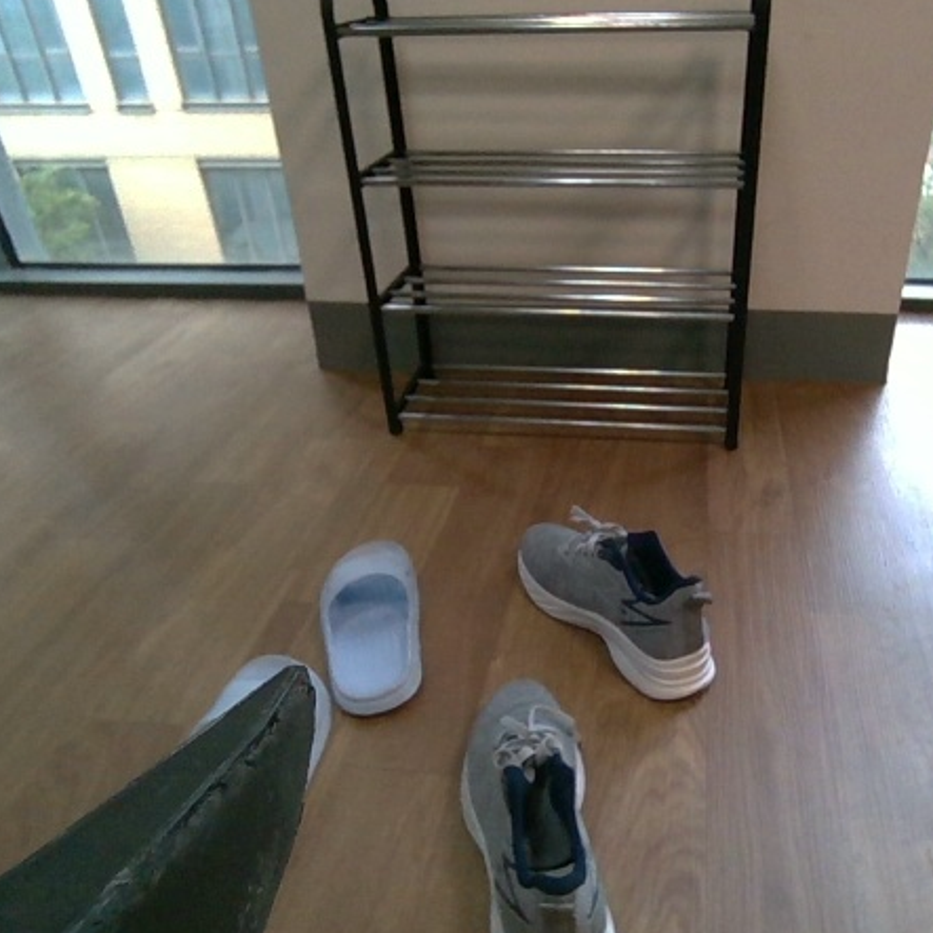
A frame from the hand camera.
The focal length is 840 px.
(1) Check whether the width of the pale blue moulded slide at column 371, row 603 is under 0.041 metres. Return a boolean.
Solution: False
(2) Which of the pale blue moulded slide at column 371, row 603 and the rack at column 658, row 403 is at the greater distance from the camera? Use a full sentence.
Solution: Between the rack at column 658, row 403 and the pale blue moulded slide at column 371, row 603, the one that lies farther from the camera is the rack.
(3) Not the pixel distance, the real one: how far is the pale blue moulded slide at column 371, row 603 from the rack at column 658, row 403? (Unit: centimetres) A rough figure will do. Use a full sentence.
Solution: The actual distance between the pale blue moulded slide at column 371, row 603 and the rack at column 658, row 403 is close to 61 centimetres.
